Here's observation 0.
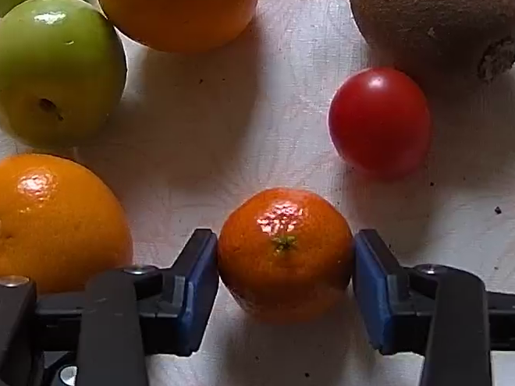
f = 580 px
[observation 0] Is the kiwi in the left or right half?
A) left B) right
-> B
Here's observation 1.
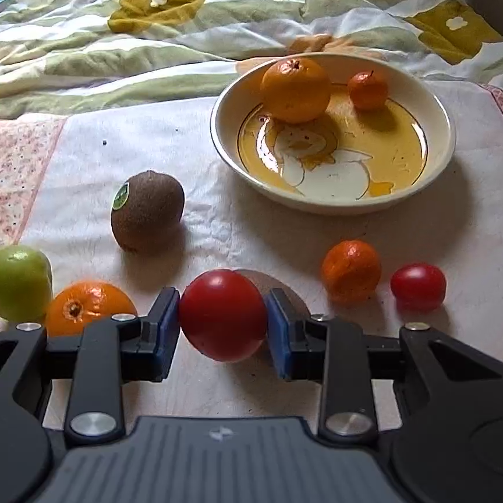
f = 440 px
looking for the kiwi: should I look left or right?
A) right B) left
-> B
